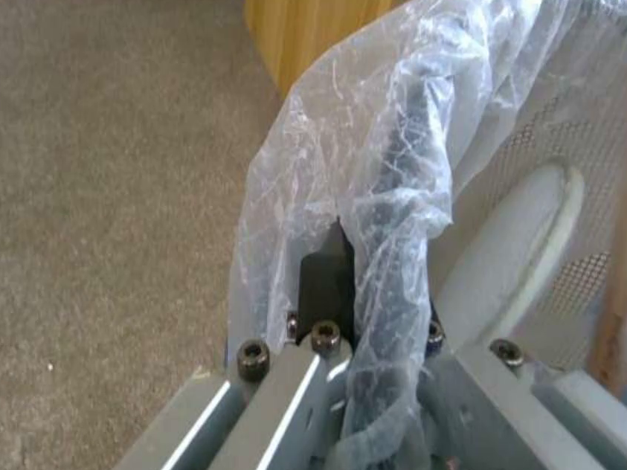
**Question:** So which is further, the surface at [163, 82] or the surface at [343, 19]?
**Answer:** The surface at [163, 82]

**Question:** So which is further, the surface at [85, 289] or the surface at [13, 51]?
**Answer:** The surface at [13, 51]

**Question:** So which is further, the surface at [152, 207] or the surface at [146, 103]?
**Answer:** The surface at [146, 103]

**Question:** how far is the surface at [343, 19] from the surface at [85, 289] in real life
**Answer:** About 399 mm

